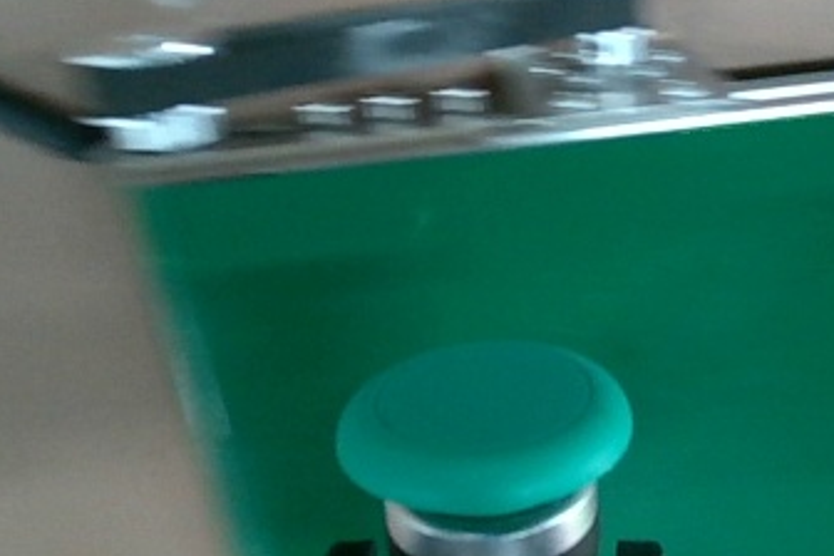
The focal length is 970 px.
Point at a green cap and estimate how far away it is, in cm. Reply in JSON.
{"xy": [495, 425], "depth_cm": 12.9}
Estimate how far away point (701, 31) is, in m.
0.270
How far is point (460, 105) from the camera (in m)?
0.211
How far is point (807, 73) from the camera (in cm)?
27.8
